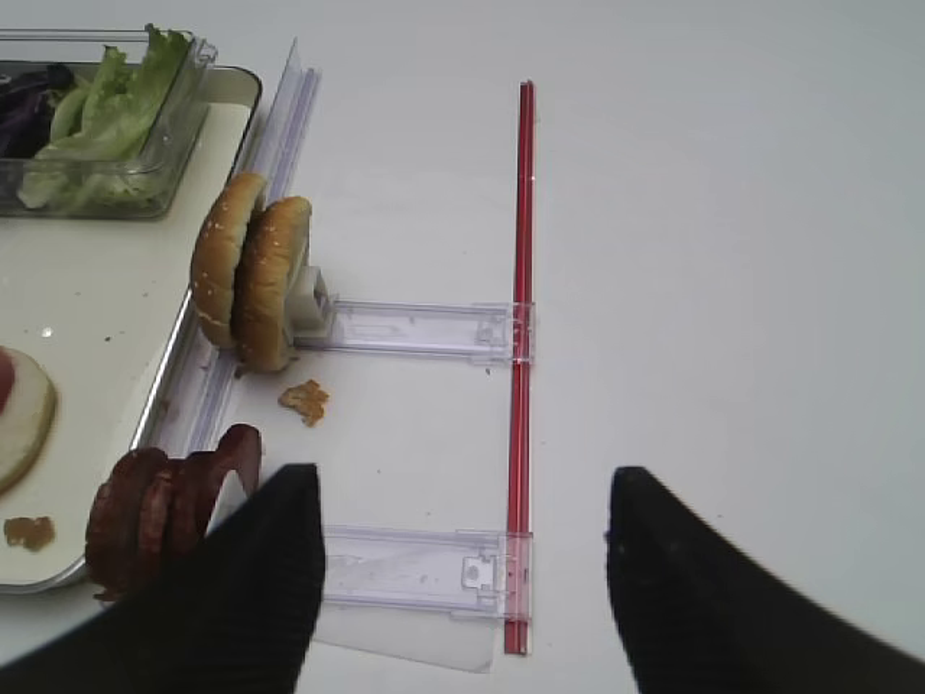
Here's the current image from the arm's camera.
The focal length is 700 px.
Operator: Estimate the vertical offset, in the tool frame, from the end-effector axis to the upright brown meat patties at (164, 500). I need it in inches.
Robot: down 4 inches
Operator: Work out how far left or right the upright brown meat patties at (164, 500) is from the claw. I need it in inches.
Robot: left 5 inches
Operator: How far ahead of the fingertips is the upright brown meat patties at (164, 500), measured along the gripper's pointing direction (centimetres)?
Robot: 14 centimetres
